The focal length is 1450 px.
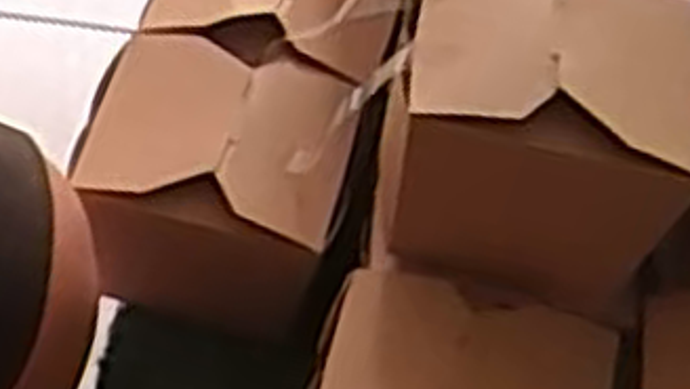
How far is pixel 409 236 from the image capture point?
0.513 metres

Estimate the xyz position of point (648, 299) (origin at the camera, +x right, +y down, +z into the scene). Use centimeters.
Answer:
(10.7, 3.7, 52.1)

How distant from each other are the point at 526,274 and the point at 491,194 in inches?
1.76

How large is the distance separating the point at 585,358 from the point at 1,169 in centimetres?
20.7

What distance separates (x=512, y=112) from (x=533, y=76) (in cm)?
1.5

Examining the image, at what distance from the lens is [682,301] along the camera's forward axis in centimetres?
51.8

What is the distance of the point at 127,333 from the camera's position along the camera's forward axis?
60.1cm

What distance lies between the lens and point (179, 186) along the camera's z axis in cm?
52.8

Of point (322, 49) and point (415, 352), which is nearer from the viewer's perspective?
point (415, 352)

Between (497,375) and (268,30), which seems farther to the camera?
(268,30)

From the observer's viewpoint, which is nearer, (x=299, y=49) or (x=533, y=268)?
(x=533, y=268)

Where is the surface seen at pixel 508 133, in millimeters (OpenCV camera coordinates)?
(51, -19, 459)

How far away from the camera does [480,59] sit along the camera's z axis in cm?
46.6

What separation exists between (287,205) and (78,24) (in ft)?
2.769

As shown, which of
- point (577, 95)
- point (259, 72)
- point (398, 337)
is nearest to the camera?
point (577, 95)

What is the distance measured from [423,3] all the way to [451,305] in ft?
0.349

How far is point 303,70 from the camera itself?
22.47 inches

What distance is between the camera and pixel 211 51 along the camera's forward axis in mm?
574

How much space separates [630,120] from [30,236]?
0.628 ft

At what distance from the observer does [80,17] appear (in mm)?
1334

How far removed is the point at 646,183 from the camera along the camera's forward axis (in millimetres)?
464

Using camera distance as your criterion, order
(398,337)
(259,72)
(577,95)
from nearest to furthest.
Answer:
(577,95) → (398,337) → (259,72)

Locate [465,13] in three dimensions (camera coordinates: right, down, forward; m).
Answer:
(0.040, -0.060, 0.489)
